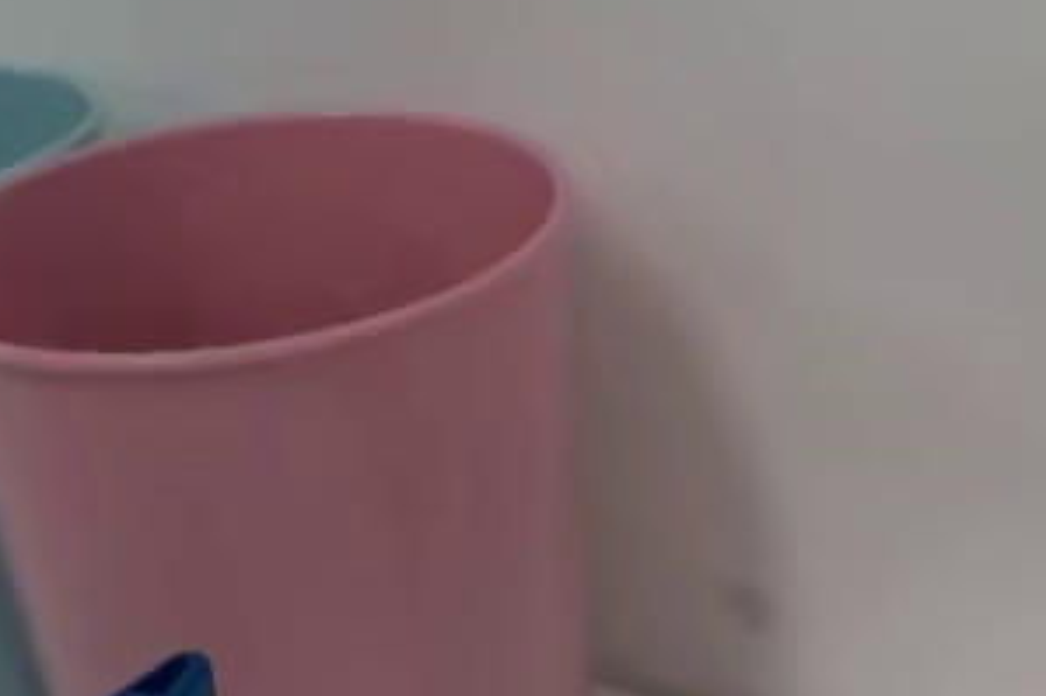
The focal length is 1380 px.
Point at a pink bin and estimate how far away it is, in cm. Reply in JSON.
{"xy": [341, 424], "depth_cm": 30.7}
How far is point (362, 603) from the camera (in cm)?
33.0
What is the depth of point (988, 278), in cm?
39.3
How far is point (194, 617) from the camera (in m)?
0.32
